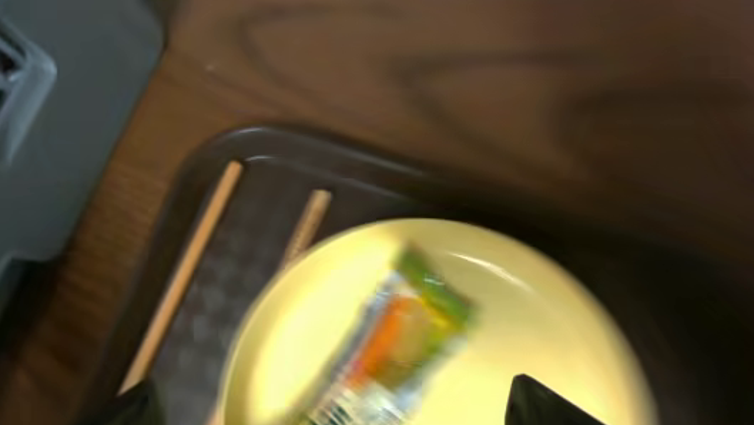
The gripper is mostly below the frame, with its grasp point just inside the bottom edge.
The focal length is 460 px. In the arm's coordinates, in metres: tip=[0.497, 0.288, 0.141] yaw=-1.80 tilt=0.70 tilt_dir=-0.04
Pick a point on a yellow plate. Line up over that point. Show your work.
Yellow plate: pixel (545, 335)
Going straight down, the gripper lands at: (372, 393)
Offset right in the image ≈ 0.080 m
Offset up in the image ≈ 0.027 m
Image right, in the arm's axes = (cos(yaw), sin(yaw)) = (cos(-1.80), sin(-1.80)) = (-0.227, -0.974)
Image up, in the arm's axes = (-sin(yaw), cos(yaw)) = (0.974, -0.227)
Move = offset right × image right + offset up × image up = 0.080 × (-0.227, -0.974) + 0.027 × (0.974, -0.227) = (0.008, -0.084) m
New position = tip + move = (0.497, 0.288) + (0.008, -0.084) = (0.505, 0.204) m
Length of the move = √(0.008² + (-0.084)²) = 0.084 m
Lined up before the move (within 0.02 m)? 0.084 ≥ 0.02, so no
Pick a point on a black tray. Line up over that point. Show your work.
Black tray: pixel (696, 328)
Going straight down, the gripper lands at: (372, 393)
Offset right in the image ≈ 0.150 m
Offset up in the image ≈ 0.030 m
Image right, in the arm's axes = (cos(yaw), sin(yaw)) = (cos(-1.80), sin(-1.80)) = (-0.227, -0.974)
Image up, in the arm's axes = (-sin(yaw), cos(yaw)) = (0.974, -0.227)
Move = offset right × image right + offset up × image up = 0.150 × (-0.227, -0.974) + 0.030 × (0.974, -0.227) = (-0.005, -0.153) m
New position = tip + move = (0.497, 0.288) + (-0.005, -0.153) = (0.492, 0.135) m
Length of the move = √((-0.005)² + (-0.153)²) = 0.153 m
Lined up before the move (within 0.02 m)? 0.153 ≥ 0.02, so no
